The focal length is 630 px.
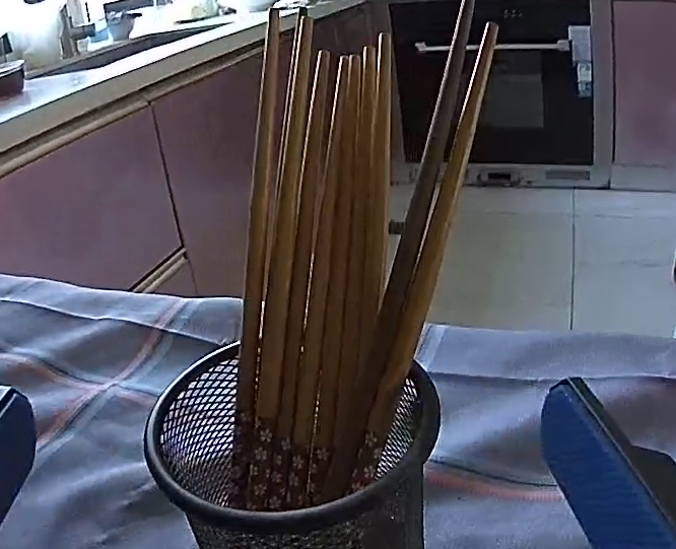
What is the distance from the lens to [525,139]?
88.40 inches

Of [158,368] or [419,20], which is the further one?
[419,20]

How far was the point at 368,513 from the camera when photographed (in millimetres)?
154

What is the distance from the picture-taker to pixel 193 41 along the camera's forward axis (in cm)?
127.9

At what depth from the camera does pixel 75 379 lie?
1.166 ft

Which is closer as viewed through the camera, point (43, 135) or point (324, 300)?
point (324, 300)

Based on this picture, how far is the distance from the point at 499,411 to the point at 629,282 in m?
1.567

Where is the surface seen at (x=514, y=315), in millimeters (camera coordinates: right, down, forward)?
(471, 113, 1624)

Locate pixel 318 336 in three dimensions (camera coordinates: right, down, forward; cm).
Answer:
(-0.7, 2.1, 20.9)

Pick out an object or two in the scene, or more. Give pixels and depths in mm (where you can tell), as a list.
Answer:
- chopsticks [333,226]: 212 mm
- black mesh cup [292,516]

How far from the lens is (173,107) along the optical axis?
113.6cm

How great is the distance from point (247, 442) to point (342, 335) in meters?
0.050

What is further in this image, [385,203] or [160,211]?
[160,211]

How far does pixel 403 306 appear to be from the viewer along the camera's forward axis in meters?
0.195

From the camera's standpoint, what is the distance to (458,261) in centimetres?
191.5

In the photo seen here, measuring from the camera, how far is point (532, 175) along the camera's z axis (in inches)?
90.32

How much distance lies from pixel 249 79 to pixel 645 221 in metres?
1.408

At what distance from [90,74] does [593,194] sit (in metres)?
1.833
